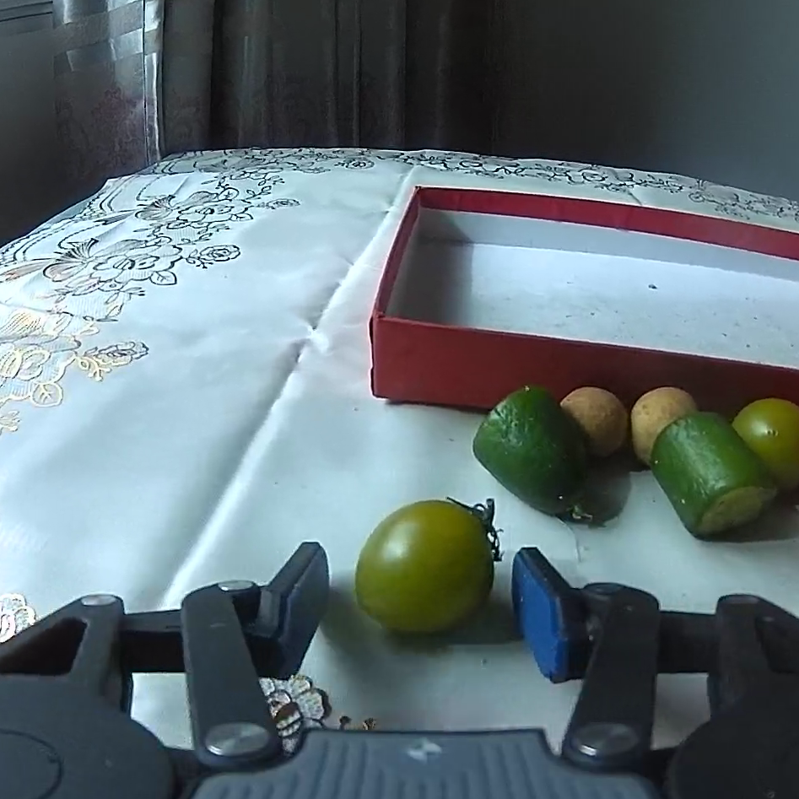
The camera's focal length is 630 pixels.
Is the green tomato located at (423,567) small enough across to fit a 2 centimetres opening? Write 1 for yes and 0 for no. 0
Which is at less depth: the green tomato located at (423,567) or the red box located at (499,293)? green tomato
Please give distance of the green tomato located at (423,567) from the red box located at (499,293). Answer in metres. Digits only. 0.206
